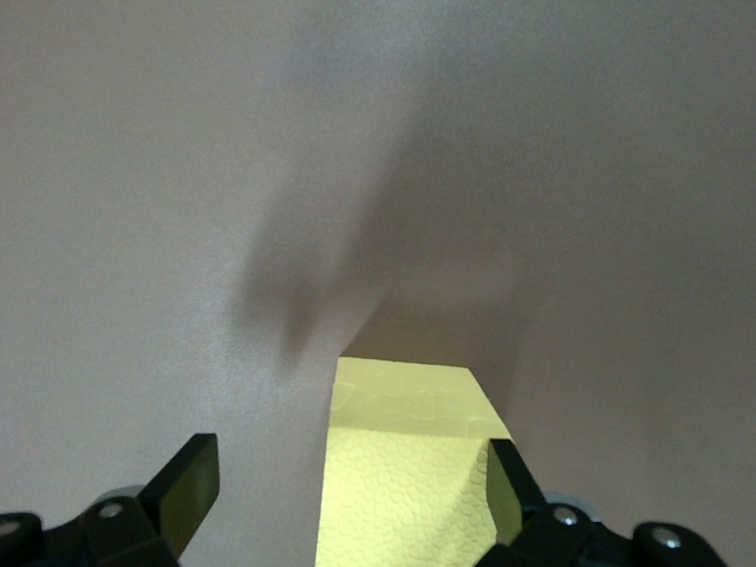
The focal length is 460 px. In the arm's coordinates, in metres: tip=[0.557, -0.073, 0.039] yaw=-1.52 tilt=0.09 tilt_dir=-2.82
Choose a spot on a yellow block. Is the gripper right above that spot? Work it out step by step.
Yellow block: at (414, 425)
Going straight down, the gripper lands at: (353, 461)
Error right in the image ≈ 0.021 m
Error up in the image ≈ 0.020 m
Image right, in the arm's axes = (cos(yaw), sin(yaw)) = (cos(-1.52), sin(-1.52)) = (0.051, -0.999)
Image up, in the arm's axes = (-sin(yaw), cos(yaw)) = (0.999, 0.051)
Move = error right × image right + error up × image up = 0.021 × (0.051, -0.999) + 0.020 × (0.999, 0.051) = (0.021, -0.020) m
Target = tip + move = (0.557, -0.073) + (0.021, -0.020) = (0.578, -0.093) m
Length of the move = √(0.021² + (-0.020)²) = 0.029 m
Lined up (within 0.02 m)? 0.029 ≥ 0.02, so no
